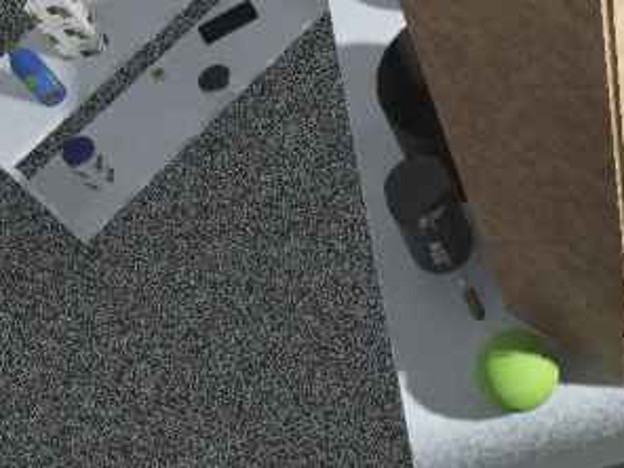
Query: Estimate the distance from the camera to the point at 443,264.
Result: 0.992 m.
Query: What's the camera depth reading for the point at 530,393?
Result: 0.860 m.
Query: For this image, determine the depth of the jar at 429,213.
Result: 0.914 m.
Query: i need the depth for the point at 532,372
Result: 0.858 m.
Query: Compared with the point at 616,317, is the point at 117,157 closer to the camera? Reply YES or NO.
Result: NO.
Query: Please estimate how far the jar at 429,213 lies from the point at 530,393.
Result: 0.195 m.
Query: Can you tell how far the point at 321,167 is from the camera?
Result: 2.200 m.
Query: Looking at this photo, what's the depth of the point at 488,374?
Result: 0.873 m.
